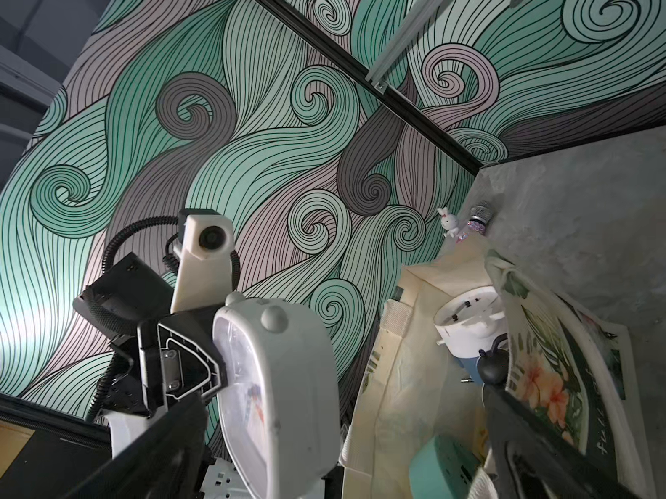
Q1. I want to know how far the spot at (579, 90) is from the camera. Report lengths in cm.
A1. 46.5

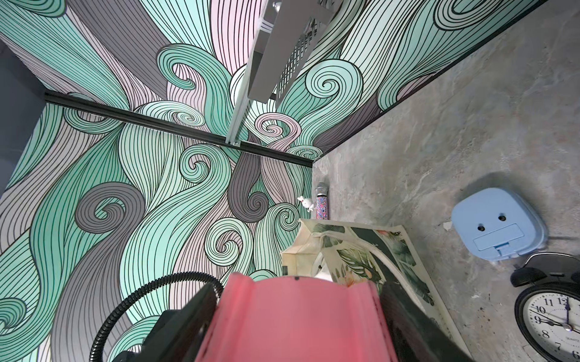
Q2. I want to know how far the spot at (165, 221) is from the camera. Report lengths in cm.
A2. 69.4

